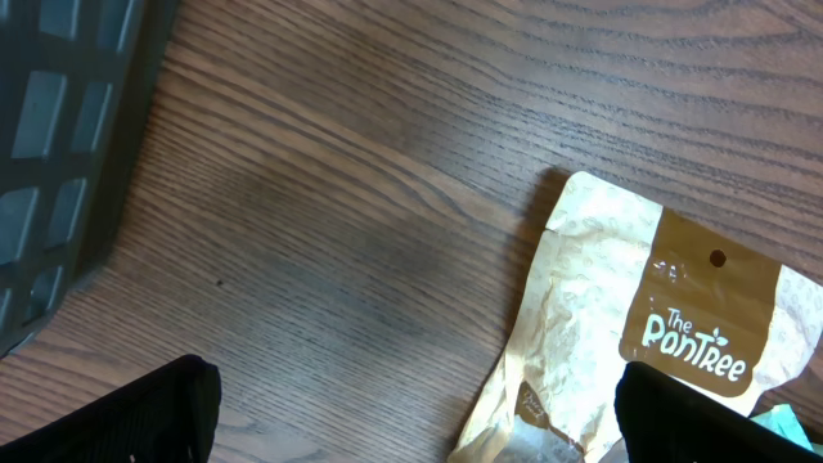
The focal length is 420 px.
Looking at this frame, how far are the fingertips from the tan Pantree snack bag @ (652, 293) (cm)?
About 12.7 centimetres
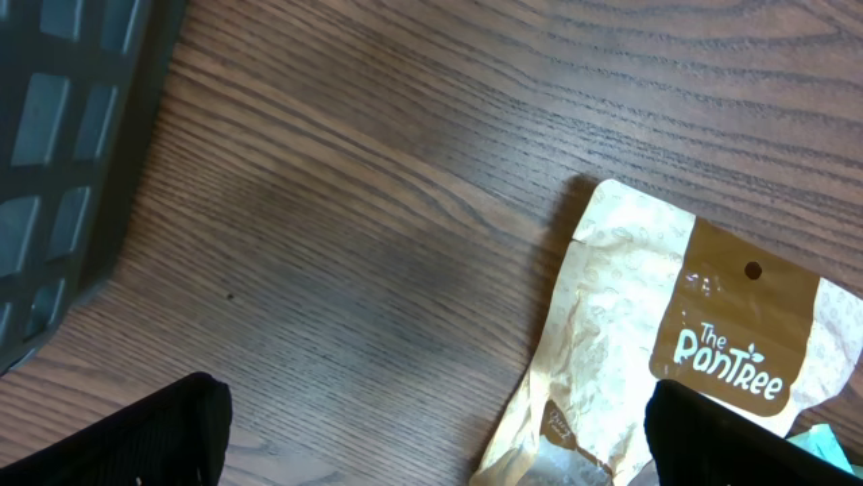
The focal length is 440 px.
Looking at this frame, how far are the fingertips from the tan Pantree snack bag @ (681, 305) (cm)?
About 12.6 centimetres
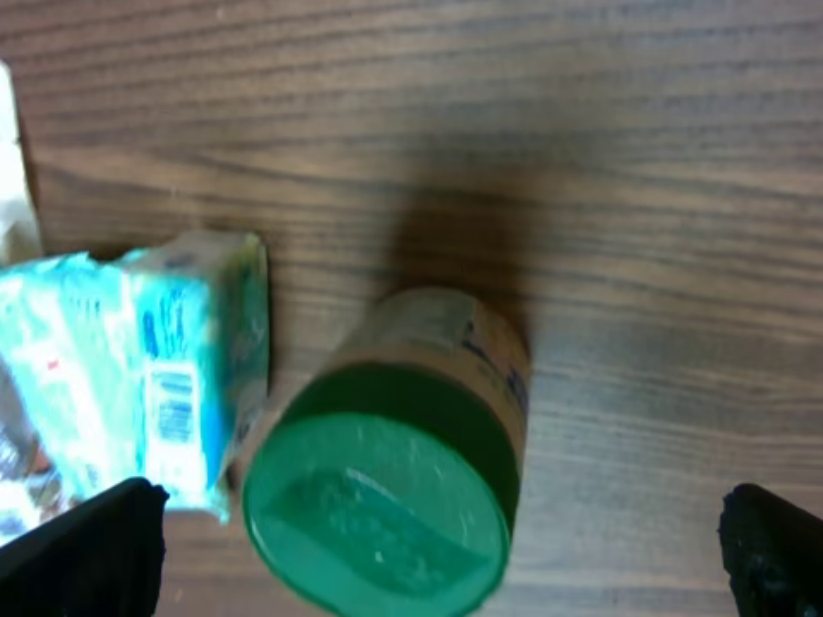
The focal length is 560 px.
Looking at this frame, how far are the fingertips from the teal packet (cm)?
About 11.7 centimetres
